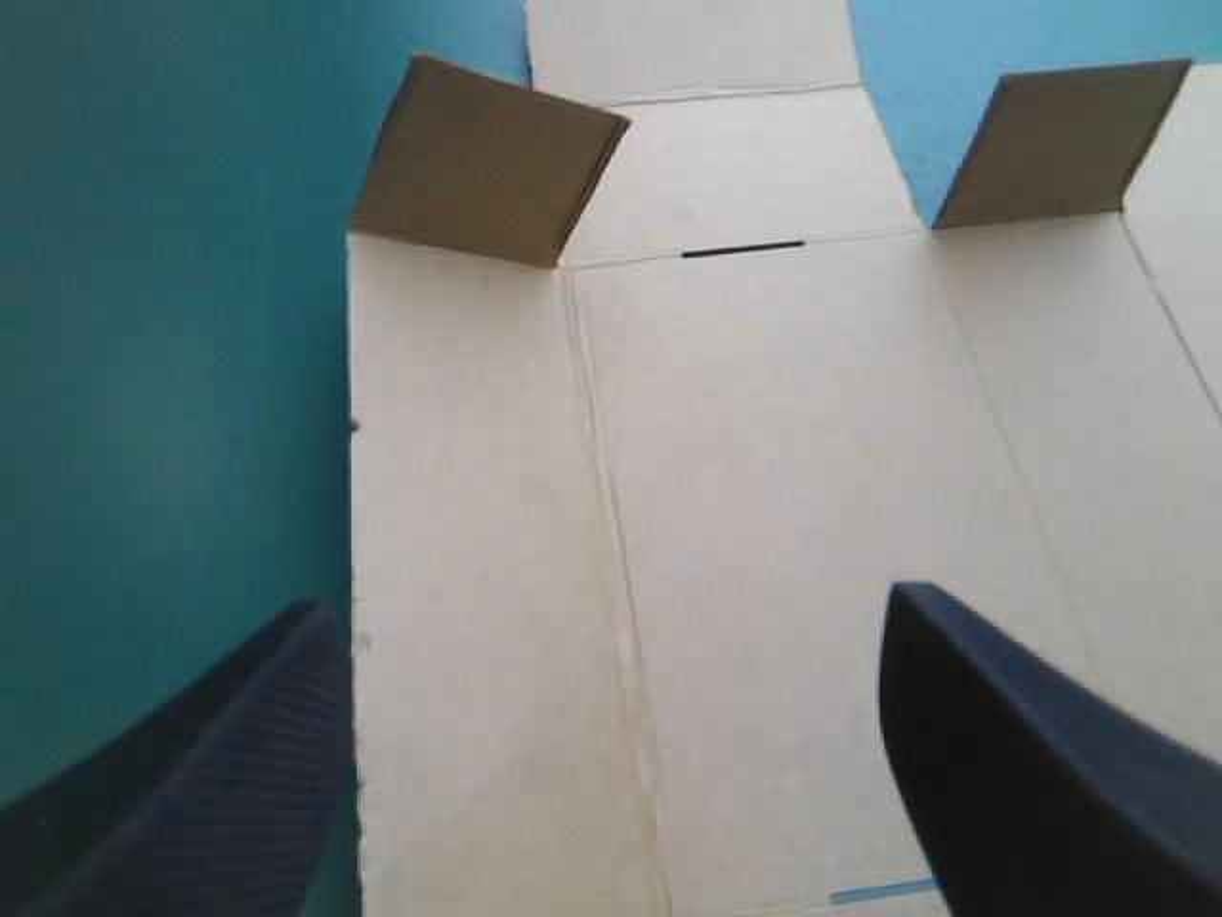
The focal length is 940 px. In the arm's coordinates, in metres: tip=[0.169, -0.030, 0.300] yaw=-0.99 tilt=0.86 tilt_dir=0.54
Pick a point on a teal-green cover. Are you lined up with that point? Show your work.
Teal-green cover: pixel (151, 381)
Where the gripper would land, going straight down: (584, 827)
Gap right in the image ≈ -0.182 m
Gap up in the image ≈ 0.179 m
Image right, in the arm's axes = (cos(yaw), sin(yaw)) = (cos(-0.99), sin(-0.99)) = (0.549, -0.836)
Image up, in the arm's axes = (-sin(yaw), cos(yaw)) = (0.836, 0.549)
Move = gap right · image right + gap up · image up = -0.182 · (0.549, -0.836) + 0.179 · (0.836, 0.549) = (0.050, 0.250) m
New position = tip + move = (0.169, -0.030) + (0.050, 0.250) = (0.219, 0.220) m
Distance to move = √(0.050² + 0.250²) = 0.255 m
Lined up (within 0.02 m)? 0.255 ≥ 0.02, so no
